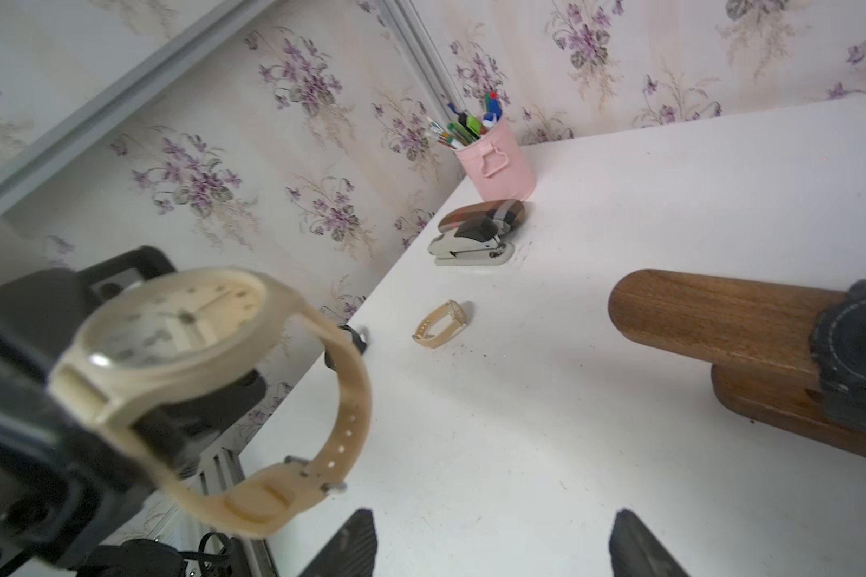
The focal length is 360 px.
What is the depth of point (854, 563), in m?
0.194
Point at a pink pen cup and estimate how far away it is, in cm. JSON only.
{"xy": [492, 158], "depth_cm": 53.0}
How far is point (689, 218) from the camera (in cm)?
39.0
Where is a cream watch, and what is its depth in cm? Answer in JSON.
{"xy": [185, 332], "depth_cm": 6.5}
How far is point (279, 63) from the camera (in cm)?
57.0
